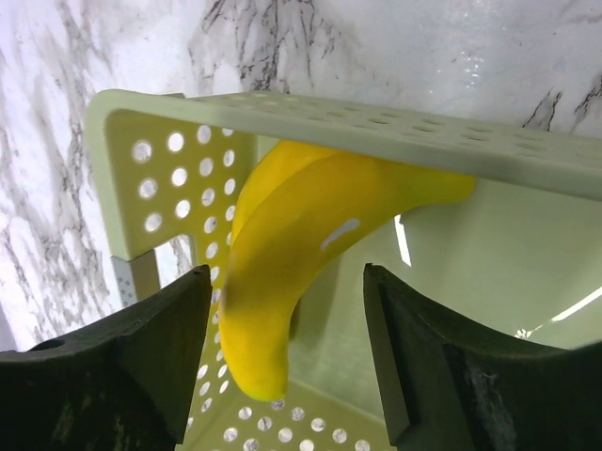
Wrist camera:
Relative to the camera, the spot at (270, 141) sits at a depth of 184 millimeters.
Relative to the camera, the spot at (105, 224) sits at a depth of 139 millimeters.
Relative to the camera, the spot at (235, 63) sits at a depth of 178 millimeters.
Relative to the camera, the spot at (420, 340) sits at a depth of 81 millimeters.
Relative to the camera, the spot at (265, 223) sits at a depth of 127 millimeters.
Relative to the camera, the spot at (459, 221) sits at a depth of 159 millimeters.
